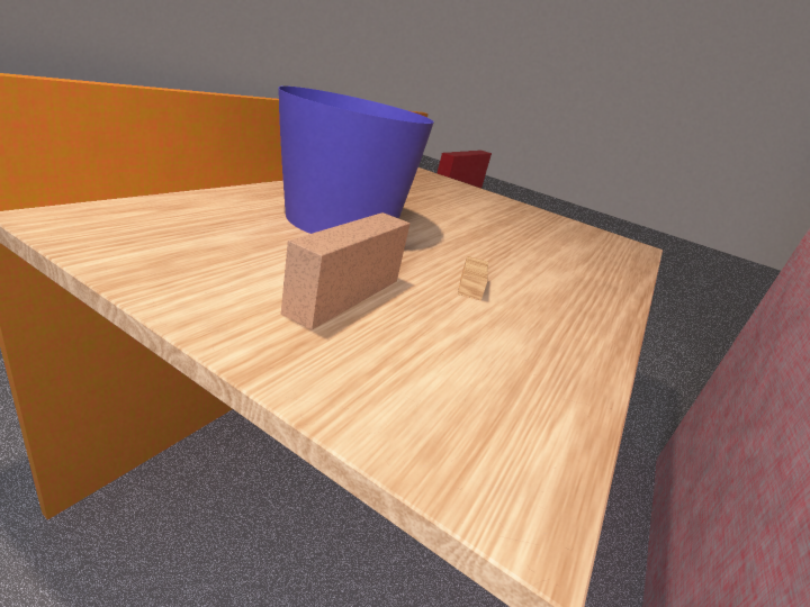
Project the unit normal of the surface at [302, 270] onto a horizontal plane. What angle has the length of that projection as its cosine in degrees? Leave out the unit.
0
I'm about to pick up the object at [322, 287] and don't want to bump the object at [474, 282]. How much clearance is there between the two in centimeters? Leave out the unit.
9.2
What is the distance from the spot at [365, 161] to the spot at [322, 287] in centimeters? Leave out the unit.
27.8
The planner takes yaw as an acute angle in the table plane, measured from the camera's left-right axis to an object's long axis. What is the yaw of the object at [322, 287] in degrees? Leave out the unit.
61
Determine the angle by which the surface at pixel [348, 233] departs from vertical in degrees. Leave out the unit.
90
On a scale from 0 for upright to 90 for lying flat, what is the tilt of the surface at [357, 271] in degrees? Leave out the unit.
0
